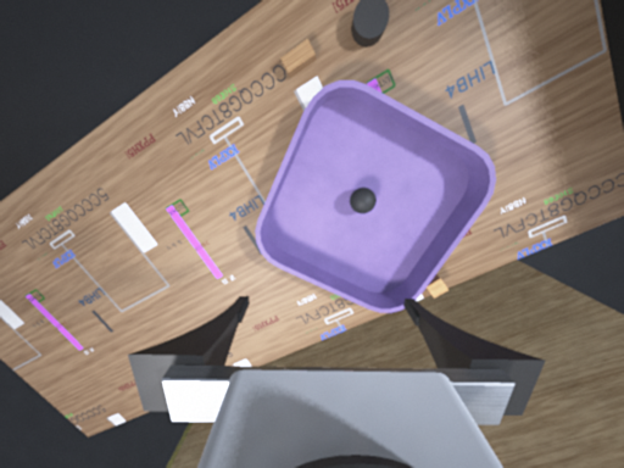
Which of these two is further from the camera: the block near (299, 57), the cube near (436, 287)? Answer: the cube
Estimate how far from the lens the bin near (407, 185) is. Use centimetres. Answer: approximately 38.8 cm
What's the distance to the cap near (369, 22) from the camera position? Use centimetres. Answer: approximately 30.7 cm
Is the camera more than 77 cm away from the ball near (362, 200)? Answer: no
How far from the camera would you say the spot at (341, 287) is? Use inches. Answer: approximately 16.3 in
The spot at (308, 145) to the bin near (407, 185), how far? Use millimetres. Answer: approximately 176 mm
